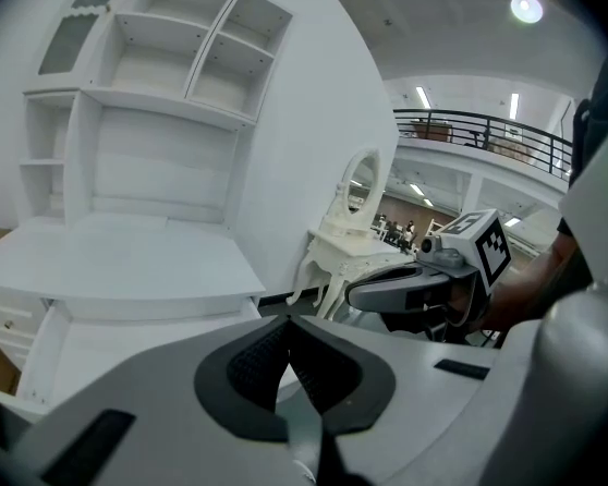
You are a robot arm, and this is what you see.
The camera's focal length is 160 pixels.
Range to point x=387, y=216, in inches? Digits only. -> 214.5
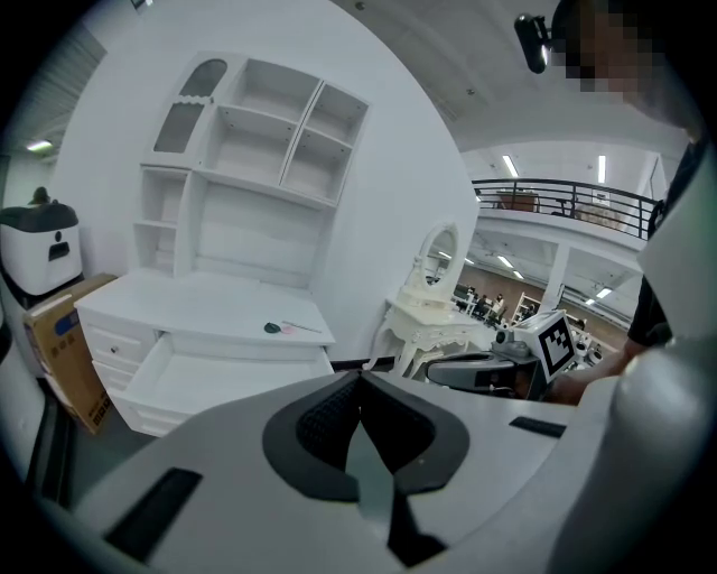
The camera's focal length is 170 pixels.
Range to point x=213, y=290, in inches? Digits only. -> 24.8
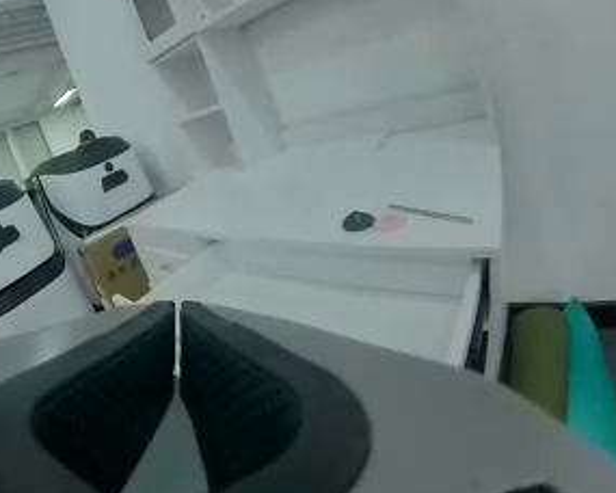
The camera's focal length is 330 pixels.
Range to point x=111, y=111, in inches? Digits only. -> 66.1
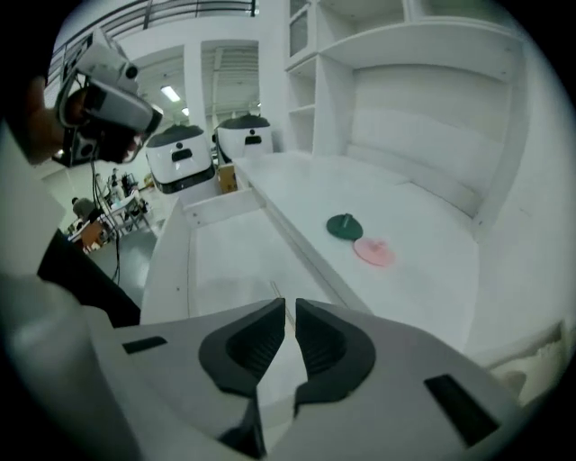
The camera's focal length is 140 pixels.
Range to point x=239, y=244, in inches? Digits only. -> 14.2
